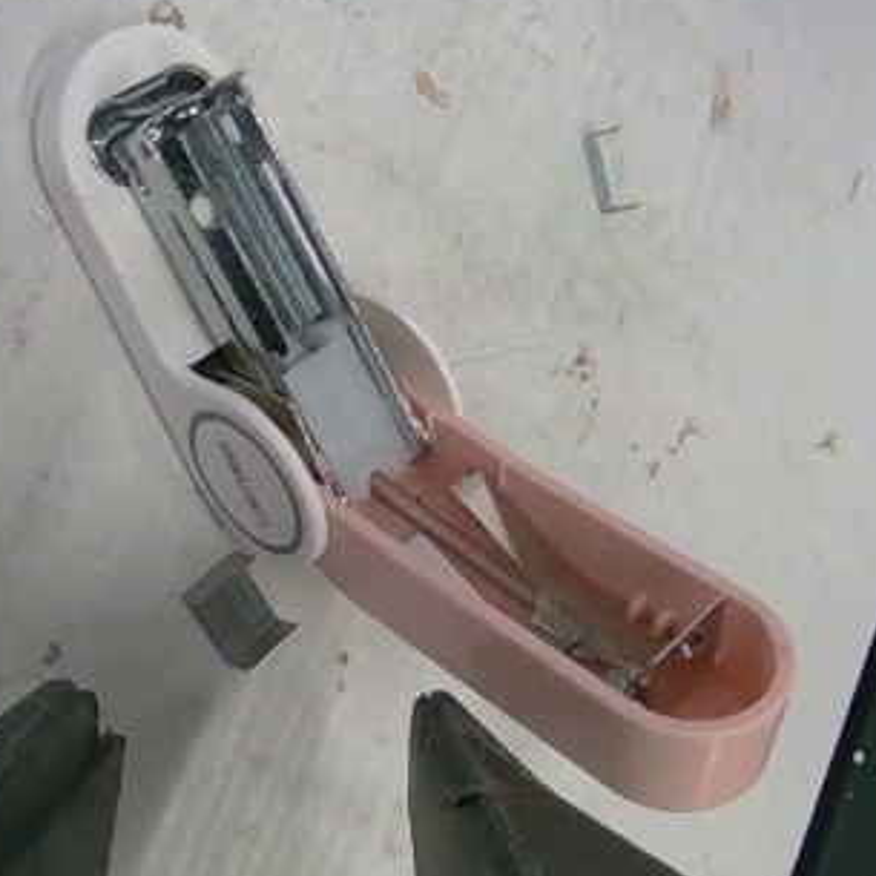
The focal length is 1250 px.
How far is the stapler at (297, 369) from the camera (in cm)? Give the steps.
Physical size ≈ 11.0 cm
Endpoints: (37, 108), (726, 800)
Size in pixels = sqrt((726 - 37)^2 + (800 - 108)^2) = 977 px
Depth = focal length * physical size / size in pixels = 1250 * 11.0 / 977 = 14.1 cm
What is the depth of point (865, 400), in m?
0.25
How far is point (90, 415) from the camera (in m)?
0.16
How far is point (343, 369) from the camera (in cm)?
15.2
